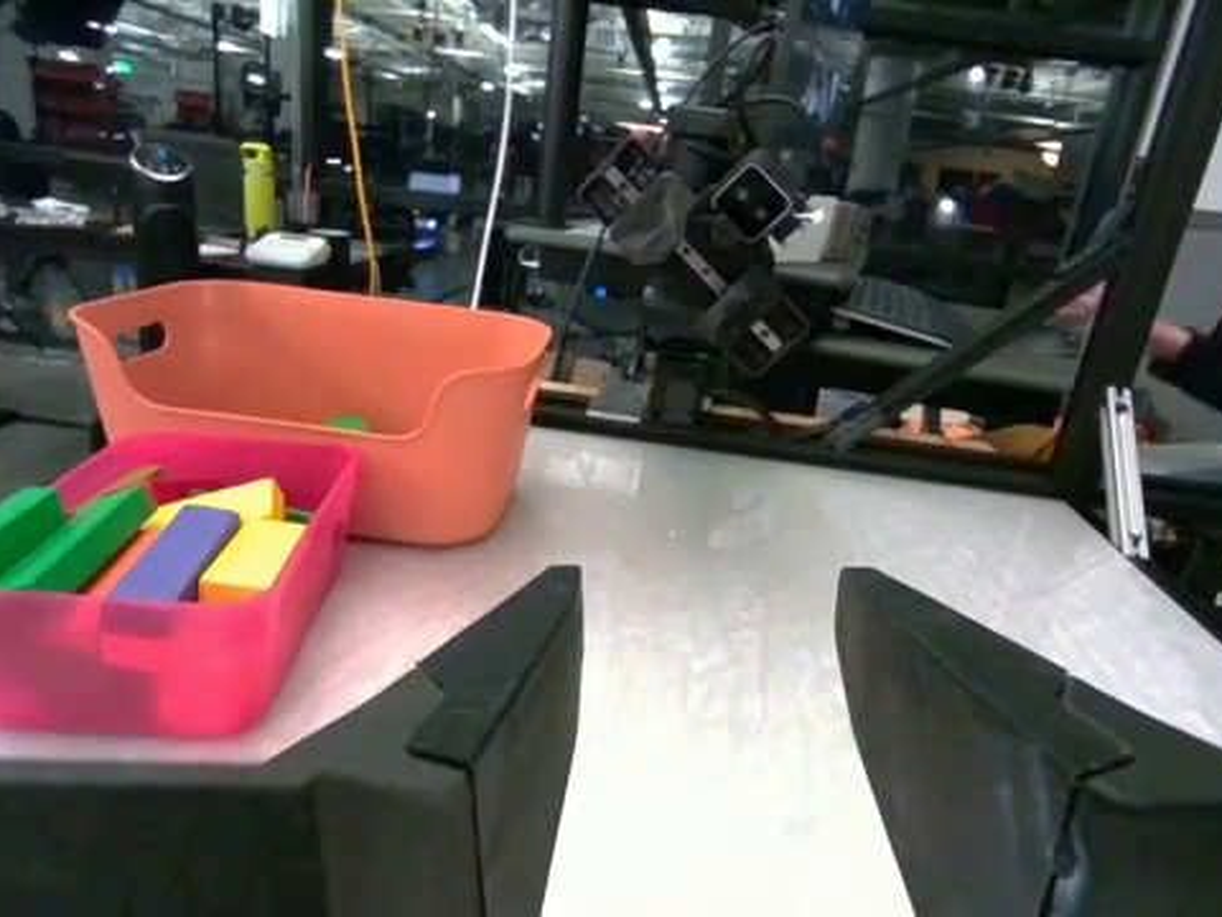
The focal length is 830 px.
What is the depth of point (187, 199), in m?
1.784
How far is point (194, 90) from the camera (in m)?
3.008
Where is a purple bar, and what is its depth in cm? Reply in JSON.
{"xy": [161, 582], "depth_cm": 31.5}
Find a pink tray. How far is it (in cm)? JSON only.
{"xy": [77, 663], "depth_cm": 30.6}
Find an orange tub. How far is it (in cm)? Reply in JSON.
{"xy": [286, 357], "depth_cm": 62.7}
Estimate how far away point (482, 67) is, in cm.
314.3
